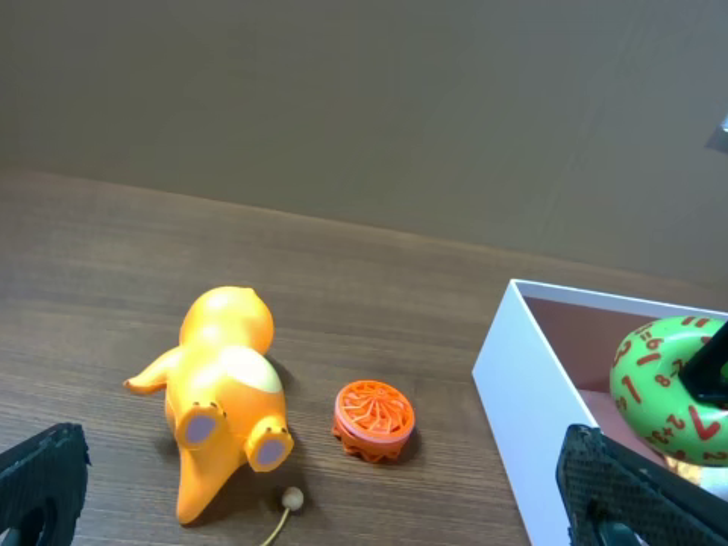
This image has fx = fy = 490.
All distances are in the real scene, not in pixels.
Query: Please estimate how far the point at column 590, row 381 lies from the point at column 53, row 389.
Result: approximately 400 millimetres
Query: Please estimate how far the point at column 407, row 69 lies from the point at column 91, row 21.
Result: approximately 346 millimetres
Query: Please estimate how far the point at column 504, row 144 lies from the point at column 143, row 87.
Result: approximately 423 millimetres
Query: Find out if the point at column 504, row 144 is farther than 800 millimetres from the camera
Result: no
